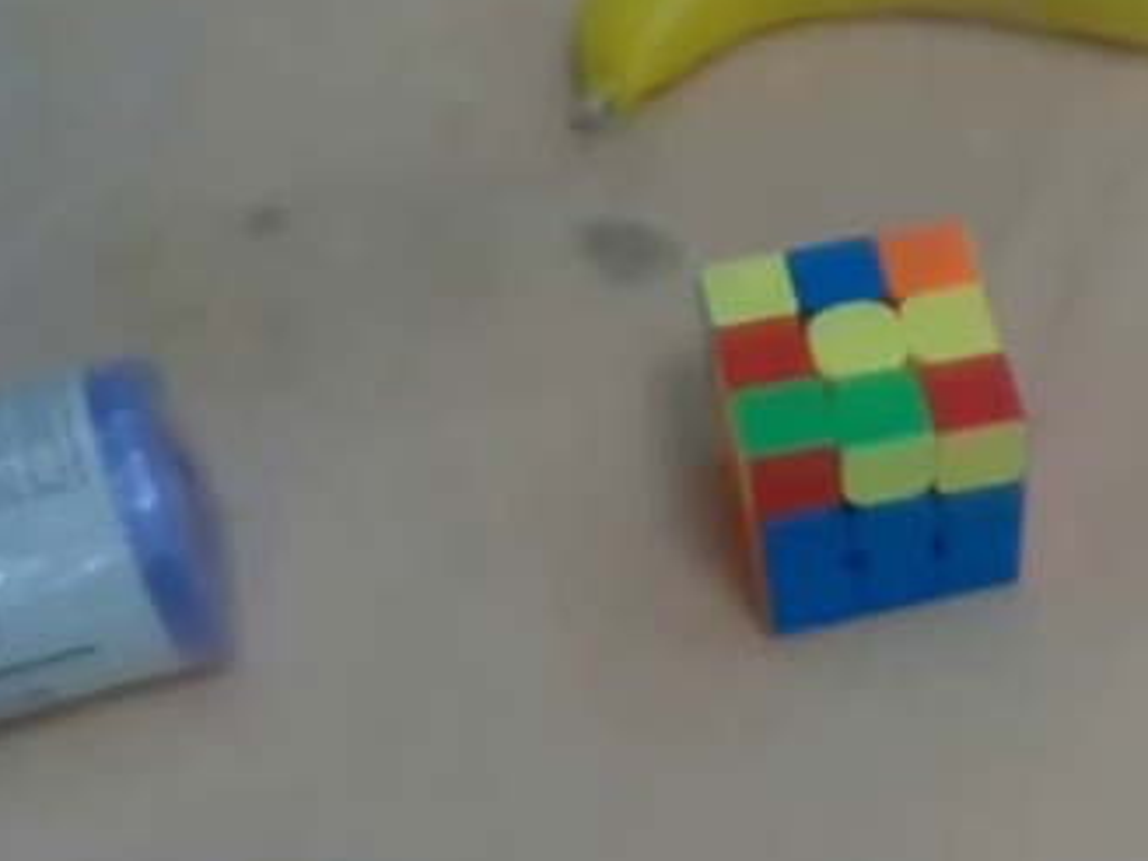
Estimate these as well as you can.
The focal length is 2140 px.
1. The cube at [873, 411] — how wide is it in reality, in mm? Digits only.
58
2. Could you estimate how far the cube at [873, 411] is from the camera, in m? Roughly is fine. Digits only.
0.42
